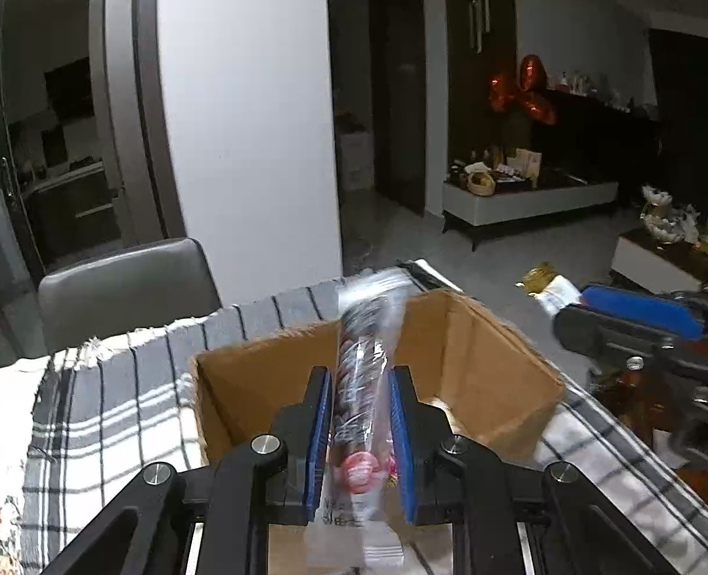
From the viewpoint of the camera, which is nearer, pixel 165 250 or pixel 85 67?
pixel 165 250

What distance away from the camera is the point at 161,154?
1050 mm

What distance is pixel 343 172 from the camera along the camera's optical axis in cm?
340.1

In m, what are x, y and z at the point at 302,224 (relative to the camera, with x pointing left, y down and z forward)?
(0.204, -0.248, 1.396)

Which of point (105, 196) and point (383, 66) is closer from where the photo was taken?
point (105, 196)

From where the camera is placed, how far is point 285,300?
1.951ft

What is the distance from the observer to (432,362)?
35.7 cm

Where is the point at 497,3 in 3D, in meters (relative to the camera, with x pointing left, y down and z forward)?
(-1.022, -2.042, 1.838)

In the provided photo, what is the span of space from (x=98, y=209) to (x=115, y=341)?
9.510ft

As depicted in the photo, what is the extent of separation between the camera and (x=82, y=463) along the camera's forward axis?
0.996 feet

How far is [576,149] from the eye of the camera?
2.56m

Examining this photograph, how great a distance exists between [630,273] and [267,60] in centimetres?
200.2

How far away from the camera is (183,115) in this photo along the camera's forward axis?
1018 mm

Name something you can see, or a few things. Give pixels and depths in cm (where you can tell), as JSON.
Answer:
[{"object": "grey-and-white checked cloth", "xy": [111, 403], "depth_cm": 39.2}, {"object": "clear-wrapped snack packet", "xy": [361, 385]}, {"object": "open cardboard box", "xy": [493, 356], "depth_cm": 28.4}]

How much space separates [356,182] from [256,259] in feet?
7.67

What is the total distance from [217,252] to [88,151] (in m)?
2.62

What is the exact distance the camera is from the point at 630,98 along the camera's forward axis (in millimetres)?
2693

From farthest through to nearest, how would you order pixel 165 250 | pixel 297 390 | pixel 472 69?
pixel 472 69, pixel 165 250, pixel 297 390
